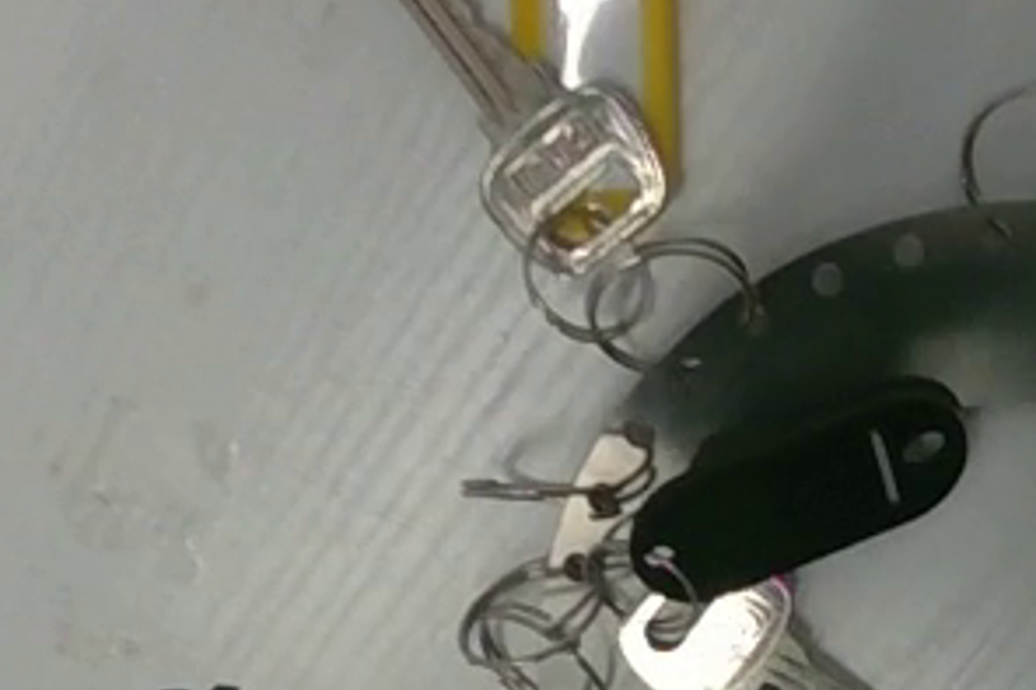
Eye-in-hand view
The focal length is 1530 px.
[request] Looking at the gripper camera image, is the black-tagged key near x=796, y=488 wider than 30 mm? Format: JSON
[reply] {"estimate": false}
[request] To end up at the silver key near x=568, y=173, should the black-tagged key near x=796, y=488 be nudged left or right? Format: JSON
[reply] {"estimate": "left"}
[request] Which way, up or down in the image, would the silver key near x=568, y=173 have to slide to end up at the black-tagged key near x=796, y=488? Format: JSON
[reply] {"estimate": "down"}
